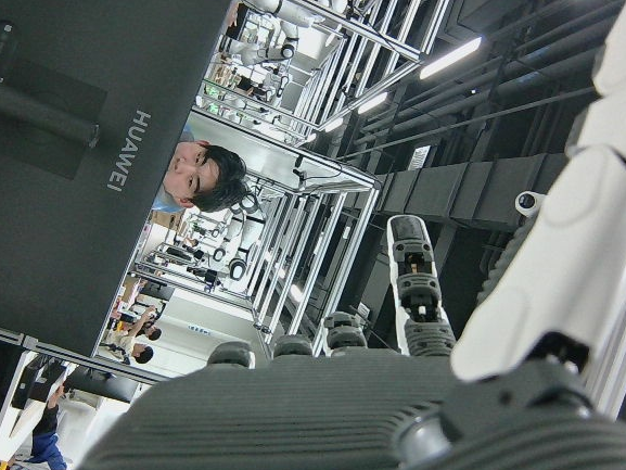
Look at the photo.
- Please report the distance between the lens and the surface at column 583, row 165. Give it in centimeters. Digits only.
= 15.6
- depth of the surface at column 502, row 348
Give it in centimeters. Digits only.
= 10.3
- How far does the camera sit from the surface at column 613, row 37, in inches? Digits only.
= 6.2
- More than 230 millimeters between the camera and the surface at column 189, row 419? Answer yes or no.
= no
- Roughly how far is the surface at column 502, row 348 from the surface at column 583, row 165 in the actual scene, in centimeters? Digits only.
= 8.3
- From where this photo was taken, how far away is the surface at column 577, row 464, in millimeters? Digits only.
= 116
